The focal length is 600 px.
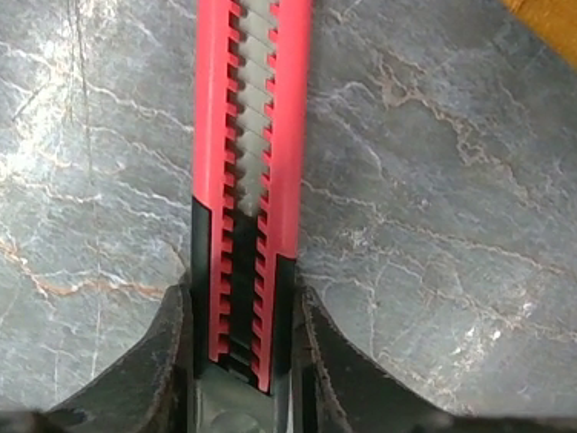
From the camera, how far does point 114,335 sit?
15.5 cm

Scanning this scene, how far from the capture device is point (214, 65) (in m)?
0.121

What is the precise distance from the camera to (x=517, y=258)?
0.504 ft

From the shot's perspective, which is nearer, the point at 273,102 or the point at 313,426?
the point at 313,426

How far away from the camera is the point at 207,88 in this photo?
12.3 centimetres

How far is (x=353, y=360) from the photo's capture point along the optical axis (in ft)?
0.322

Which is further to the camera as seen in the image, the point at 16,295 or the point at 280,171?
the point at 16,295

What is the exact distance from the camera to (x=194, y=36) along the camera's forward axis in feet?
0.438

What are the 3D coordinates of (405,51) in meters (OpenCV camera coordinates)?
(0.026, -0.037, 0.137)

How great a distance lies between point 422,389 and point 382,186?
0.191ft

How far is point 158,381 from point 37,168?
76 millimetres

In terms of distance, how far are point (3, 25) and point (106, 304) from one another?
0.071m

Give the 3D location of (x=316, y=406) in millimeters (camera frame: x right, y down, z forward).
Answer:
(4, 30, 94)

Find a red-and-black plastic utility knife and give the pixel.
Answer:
[255, 43]

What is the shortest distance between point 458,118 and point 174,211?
0.070 metres

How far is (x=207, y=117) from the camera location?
0.125 m

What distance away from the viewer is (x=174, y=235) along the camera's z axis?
0.483ft

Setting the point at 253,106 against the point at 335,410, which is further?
the point at 253,106
